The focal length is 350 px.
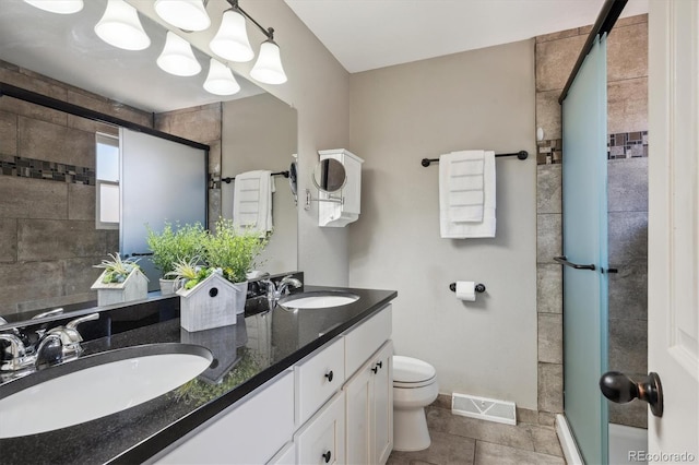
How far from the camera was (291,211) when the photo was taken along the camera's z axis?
1989mm

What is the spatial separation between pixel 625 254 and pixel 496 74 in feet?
4.43

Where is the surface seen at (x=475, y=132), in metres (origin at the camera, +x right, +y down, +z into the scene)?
(0.85, -0.68, 2.38)

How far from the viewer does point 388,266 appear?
2.61 m

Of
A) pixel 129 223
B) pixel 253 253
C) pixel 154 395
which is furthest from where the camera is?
pixel 253 253

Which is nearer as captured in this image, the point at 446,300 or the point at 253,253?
the point at 253,253

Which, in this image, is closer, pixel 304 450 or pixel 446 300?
pixel 304 450

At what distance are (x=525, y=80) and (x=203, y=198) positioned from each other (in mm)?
2093

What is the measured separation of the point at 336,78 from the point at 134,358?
223 cm

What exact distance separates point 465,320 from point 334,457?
1.47 metres

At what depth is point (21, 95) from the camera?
0.90 meters

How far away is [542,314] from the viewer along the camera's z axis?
7.27 feet

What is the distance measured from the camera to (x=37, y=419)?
2.25 feet

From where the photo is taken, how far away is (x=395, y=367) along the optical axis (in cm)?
209

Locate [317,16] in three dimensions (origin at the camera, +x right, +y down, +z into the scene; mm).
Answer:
(-187, -1255, 2049)

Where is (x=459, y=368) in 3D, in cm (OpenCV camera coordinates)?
(75, 92, 239)

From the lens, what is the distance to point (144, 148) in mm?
1241

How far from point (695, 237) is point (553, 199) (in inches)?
76.2

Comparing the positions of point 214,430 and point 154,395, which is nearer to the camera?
point 214,430

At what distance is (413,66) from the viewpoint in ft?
8.36

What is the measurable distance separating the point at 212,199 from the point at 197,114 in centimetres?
35

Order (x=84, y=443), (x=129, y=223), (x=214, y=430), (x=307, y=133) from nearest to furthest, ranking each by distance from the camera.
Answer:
(x=84, y=443), (x=214, y=430), (x=129, y=223), (x=307, y=133)

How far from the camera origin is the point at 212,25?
4.91 feet
